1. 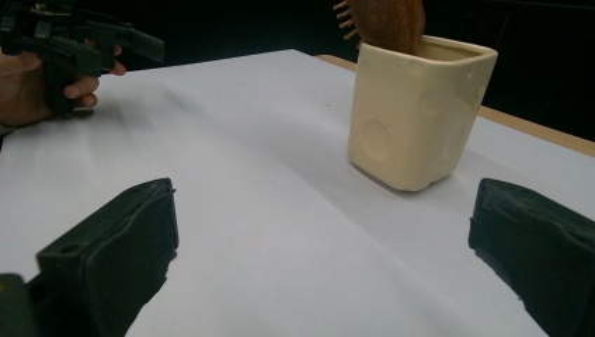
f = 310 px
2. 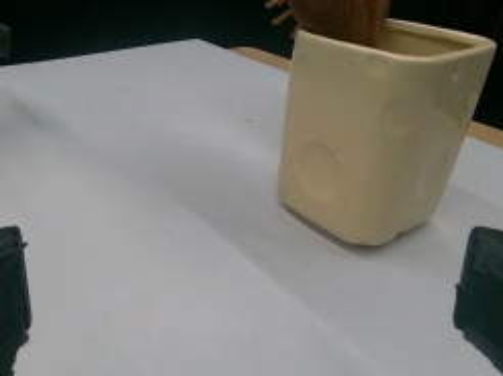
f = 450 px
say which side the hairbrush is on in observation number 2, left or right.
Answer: right
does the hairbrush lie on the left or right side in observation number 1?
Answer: right
